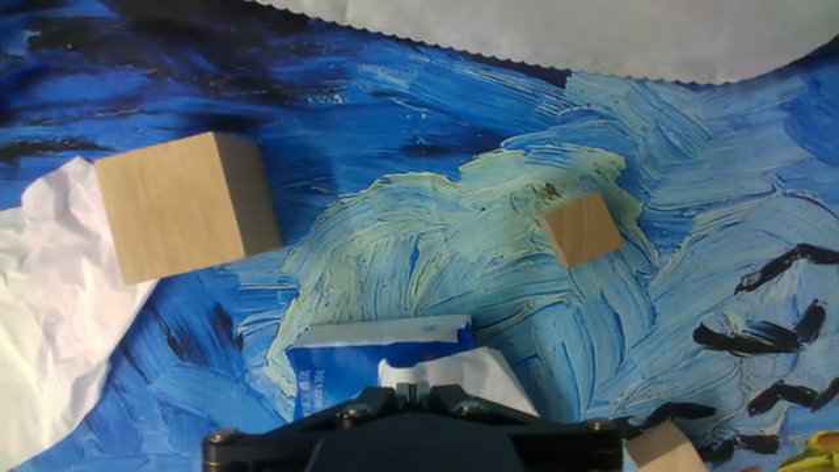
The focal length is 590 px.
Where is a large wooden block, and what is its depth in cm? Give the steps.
Location: (185, 188)
Endpoints: (111, 224), (268, 184)
Apparent size = sqrt((268 - 111)**2 + (224 - 184)**2) = 162 px
True size ~ 7.8 cm
Depth = focal length * true size / apparent size = 590 * 7.8 / 162 = 28.4 cm
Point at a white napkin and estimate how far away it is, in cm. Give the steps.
Location: (68, 303)
Endpoints: (78, 157), (78, 424)
Apparent size = 424 - 157 = 267 px
True size ~ 15.0 cm
Depth = focal length * true size / apparent size = 590 * 15.0 / 267 = 33.1 cm
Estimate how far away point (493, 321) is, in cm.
32.7
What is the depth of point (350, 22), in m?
0.31
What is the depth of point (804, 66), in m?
0.31
